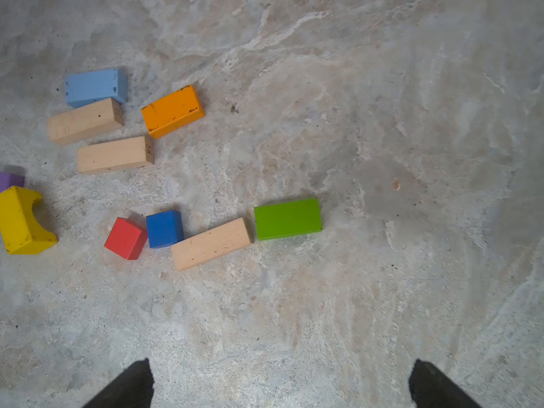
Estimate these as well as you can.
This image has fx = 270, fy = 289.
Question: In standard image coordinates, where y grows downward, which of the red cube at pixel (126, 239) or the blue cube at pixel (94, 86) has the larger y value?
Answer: the red cube

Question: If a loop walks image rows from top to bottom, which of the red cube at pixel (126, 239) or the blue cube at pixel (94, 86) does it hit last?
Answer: the red cube

